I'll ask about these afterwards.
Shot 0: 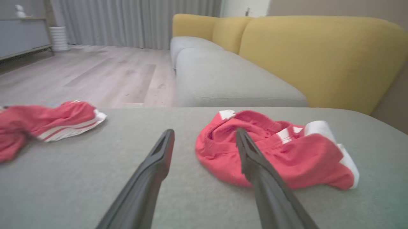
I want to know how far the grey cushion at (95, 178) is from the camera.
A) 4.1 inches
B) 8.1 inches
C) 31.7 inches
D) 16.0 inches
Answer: B
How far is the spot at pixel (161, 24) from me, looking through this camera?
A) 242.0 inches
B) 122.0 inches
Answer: B
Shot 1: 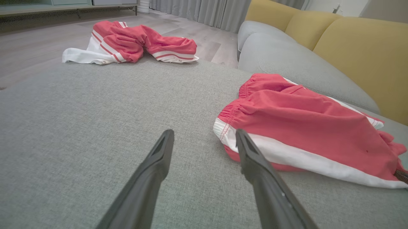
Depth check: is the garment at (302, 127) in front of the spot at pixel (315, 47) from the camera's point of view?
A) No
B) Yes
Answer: B
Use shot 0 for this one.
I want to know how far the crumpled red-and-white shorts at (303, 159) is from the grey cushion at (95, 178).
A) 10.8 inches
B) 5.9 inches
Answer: A
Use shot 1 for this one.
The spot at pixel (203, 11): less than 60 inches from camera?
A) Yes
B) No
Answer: B
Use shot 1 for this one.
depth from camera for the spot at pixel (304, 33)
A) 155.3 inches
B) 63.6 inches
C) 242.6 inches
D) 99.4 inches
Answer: B
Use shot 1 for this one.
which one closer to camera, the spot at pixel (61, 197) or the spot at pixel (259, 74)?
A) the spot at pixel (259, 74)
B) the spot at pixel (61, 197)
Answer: B
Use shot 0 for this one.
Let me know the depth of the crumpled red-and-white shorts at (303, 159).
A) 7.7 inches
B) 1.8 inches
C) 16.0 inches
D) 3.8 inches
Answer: A
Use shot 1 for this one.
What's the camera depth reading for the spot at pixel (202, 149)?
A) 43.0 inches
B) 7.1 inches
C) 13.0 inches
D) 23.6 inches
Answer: B
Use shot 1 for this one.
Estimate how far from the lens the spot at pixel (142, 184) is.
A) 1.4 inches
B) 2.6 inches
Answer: B
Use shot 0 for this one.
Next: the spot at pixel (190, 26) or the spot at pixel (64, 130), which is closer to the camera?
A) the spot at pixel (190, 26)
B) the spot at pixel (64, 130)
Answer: B
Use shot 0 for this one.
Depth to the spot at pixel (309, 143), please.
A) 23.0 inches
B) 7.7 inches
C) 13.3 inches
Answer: B
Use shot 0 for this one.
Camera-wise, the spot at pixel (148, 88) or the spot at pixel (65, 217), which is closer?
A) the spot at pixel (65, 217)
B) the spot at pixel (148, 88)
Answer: A
